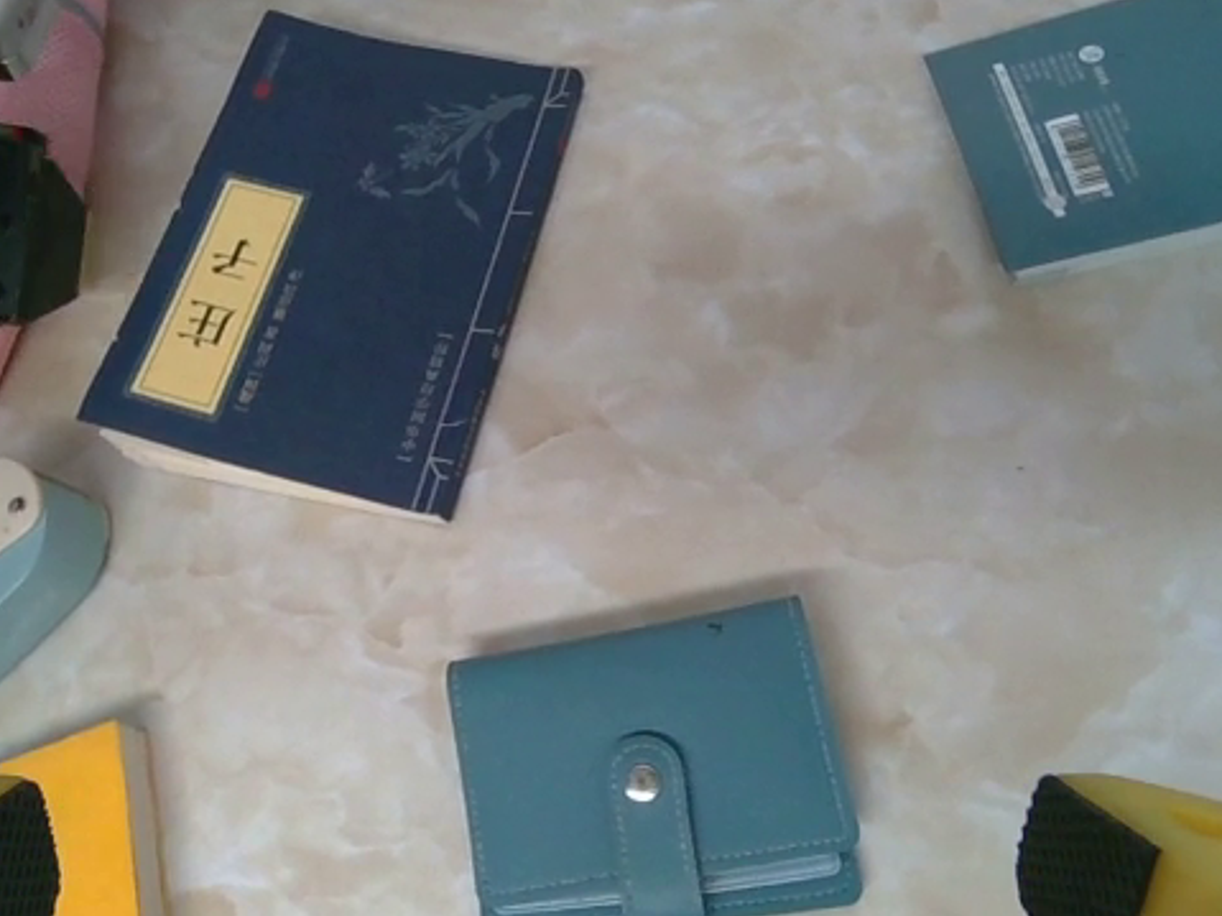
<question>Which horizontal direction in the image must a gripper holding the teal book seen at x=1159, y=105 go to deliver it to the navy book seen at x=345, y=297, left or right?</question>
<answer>left</answer>
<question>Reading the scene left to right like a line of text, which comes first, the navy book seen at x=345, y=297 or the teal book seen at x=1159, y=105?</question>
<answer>the navy book</answer>
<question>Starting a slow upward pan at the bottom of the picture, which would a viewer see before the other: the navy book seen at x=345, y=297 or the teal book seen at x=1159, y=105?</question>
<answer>the navy book</answer>
